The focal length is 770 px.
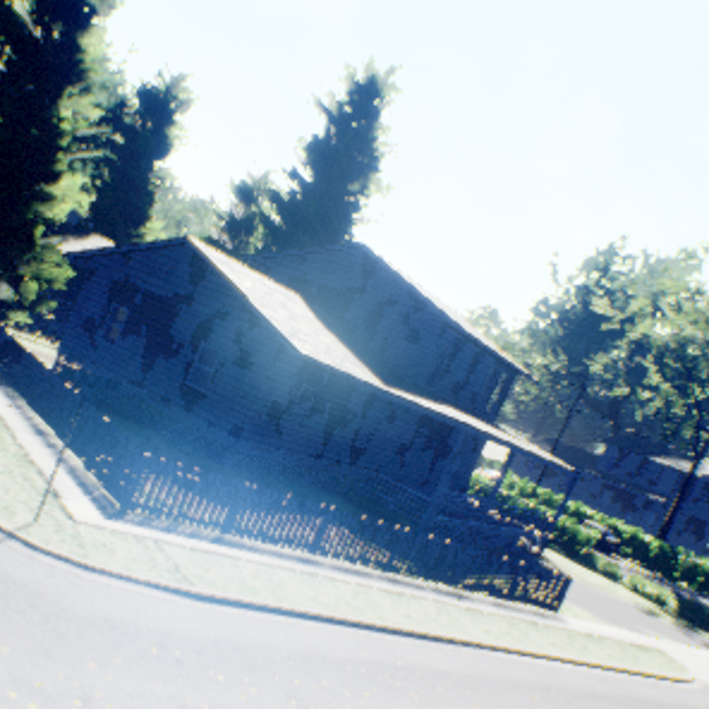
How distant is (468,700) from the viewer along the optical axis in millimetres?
12651

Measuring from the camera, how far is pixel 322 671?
436 inches

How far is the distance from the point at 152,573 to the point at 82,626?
106 inches

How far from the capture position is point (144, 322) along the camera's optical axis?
2781cm

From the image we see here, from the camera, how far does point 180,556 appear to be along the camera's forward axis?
1316 cm

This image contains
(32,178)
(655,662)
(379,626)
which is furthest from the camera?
(32,178)

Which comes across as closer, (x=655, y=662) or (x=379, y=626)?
(x=379, y=626)

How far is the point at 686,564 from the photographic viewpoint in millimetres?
54848

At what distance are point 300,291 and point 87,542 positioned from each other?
26.2 metres

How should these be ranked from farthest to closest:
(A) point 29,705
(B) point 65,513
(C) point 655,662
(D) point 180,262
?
(D) point 180,262 → (C) point 655,662 → (B) point 65,513 → (A) point 29,705

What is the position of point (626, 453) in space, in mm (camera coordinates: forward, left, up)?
(82115, -27445, -10630)

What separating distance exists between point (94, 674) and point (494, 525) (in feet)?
84.3

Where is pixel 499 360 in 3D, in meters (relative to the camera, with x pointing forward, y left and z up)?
(38.49, -6.81, -0.47)

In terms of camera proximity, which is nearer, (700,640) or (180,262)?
(180,262)

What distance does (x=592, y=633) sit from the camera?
75.3 ft

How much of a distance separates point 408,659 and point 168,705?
634 centimetres

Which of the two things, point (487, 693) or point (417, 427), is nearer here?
point (487, 693)

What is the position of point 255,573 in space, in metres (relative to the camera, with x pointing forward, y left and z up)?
(14.12, 1.92, -4.19)

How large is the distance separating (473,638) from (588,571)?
84.5 feet

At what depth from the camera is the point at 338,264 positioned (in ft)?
120

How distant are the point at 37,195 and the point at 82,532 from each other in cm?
2390

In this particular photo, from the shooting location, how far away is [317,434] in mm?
28212

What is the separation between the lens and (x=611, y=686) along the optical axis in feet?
59.1
